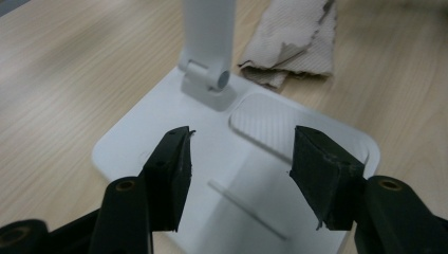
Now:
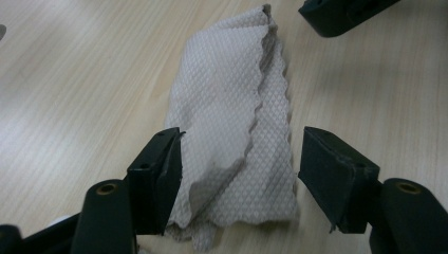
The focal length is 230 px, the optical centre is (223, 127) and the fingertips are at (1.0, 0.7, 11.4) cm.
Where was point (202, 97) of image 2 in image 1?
[281, 22]
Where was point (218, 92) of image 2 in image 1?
[293, 20]
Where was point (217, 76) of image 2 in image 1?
[293, 12]
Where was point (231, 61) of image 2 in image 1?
[305, 4]
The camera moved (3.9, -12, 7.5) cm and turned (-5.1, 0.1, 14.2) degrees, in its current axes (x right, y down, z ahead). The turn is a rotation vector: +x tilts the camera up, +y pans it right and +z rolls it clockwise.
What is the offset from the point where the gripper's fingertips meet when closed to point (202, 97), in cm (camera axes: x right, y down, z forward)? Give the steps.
In image 1: (281, 22)
Lens distortion: small
With the camera's turn undone = (281, 22) rotated by (5.1, -0.1, -14.2) degrees = (252, -15)
Shift in y = -15 - 97 = -112 px
Pixels from centre = -15 - 127 = -142 px
Depth = (focal length * move down - pixels from centre * move ahead) / shift = (230 * (-12) - (-142) * 7.5) / (-112) = (-2760 - (-1065)) / (-112) = -1695 / (-112) = 15.1 cm
Right of the camera = (x - centre x) * depth / focal length = (202 - 223) * 15.1 / 230 = -1.4 cm
Down from the camera = (y - centre y) * depth / focal length = (97 - 127) * 15.1 / 230 = -2.0 cm
From the fingertips = (right, down, depth) - fingertips = (-1.4, -2.0, 15.1) - (1.0, 0.7, 11.4) = (-2.4, -2.7, 3.7) cm
Would closing now pinch that exact spot? no
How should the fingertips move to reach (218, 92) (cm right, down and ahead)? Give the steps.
In image 1: (293, 20)
Lens distortion: small
With the camera's turn undone = (293, 20) rotated by (5.1, -0.1, -14.2) degrees = (264, -21)
Shift in y = -21 - 92 = -113 px
Pixels from centre = -21 - 127 = -148 px
Depth = (focal length * move down - pixels from centre * move ahead) / shift = (230 * (-12) - (-148) * 7.5) / (-113) = (-2760 - (-1110)) / (-113) = -1650 / (-113) = 14.6 cm
Right of the camera = (x - centre x) * depth / focal length = (218 - 223) * 14.6 / 230 = -0.3 cm
Down from the camera = (y - centre y) * depth / focal length = (92 - 127) * 14.6 / 230 = -2.2 cm
From the fingertips = (right, down, depth) - fingertips = (-0.3, -2.2, 14.6) - (1.0, 0.7, 11.4) = (-1.3, -2.9, 3.2) cm
Would closing now pinch that exact spot? no
